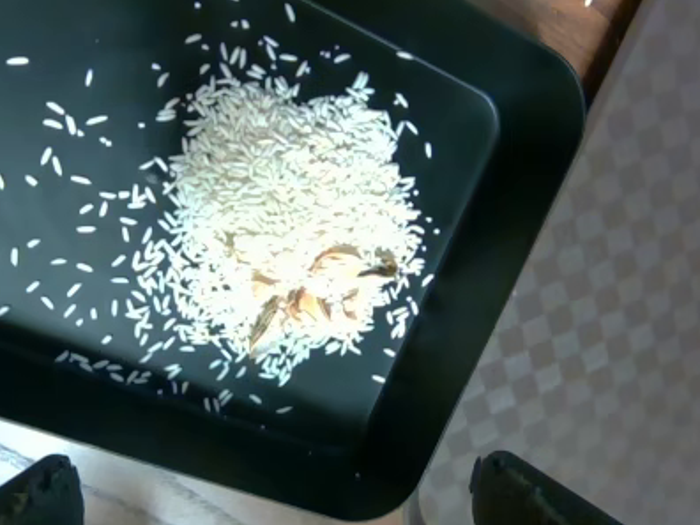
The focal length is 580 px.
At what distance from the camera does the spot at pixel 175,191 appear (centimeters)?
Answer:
21 centimeters
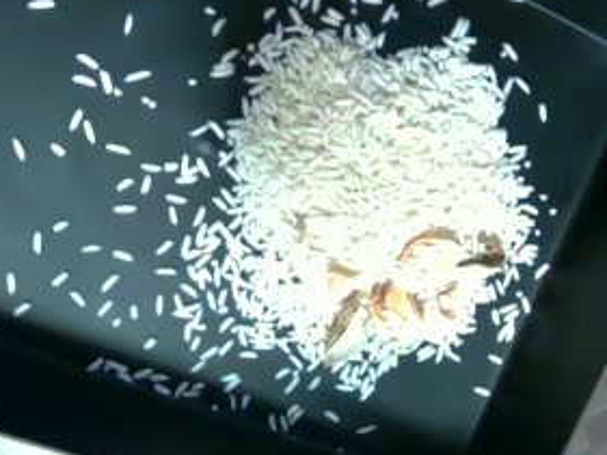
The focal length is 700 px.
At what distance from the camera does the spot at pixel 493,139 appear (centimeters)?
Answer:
23 centimeters
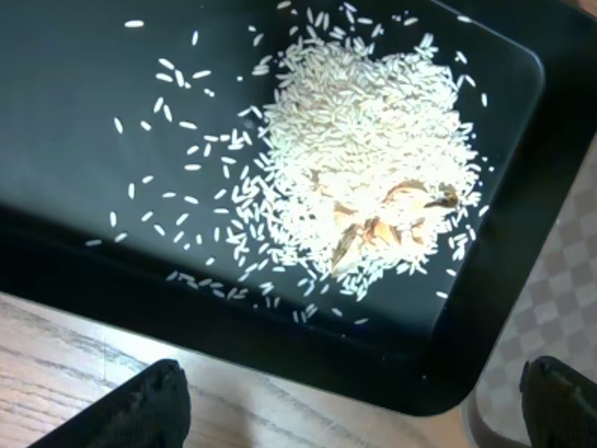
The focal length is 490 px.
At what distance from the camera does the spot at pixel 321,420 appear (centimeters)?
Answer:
26 centimeters
